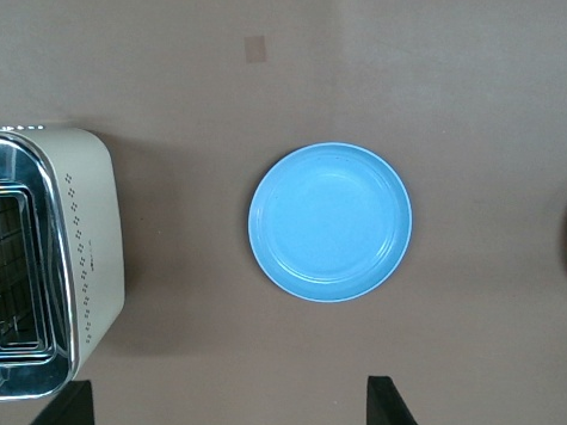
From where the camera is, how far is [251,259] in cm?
59.0

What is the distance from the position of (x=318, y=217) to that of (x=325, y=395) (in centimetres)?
25.1

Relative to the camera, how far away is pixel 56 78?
1.738 feet

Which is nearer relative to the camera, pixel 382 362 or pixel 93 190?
pixel 93 190

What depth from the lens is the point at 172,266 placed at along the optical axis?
58.4cm

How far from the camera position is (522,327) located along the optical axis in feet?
2.075

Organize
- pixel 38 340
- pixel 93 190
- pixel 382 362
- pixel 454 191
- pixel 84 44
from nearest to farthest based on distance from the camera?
pixel 38 340 → pixel 93 190 → pixel 84 44 → pixel 454 191 → pixel 382 362

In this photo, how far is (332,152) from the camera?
0.555 metres

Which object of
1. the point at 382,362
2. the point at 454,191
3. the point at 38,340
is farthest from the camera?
the point at 382,362

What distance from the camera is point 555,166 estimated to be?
1.939 ft

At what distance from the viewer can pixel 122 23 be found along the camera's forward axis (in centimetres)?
52.3

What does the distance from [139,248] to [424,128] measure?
1.259 ft

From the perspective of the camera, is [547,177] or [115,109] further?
[547,177]

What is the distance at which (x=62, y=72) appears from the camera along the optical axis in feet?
1.736

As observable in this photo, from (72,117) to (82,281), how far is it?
222 millimetres

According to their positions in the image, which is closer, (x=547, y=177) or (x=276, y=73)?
(x=276, y=73)

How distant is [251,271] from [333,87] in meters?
0.249

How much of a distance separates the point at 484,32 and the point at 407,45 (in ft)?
0.300

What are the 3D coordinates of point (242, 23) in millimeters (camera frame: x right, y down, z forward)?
(-47, -219, 532)

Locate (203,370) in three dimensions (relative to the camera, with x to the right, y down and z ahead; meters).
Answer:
(-0.108, 0.213, 0.616)

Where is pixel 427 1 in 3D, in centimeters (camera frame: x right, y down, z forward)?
(16.7, -24.5, 54.2)

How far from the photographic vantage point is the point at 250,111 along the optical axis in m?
0.553

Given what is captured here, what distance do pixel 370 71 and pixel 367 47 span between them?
28 millimetres
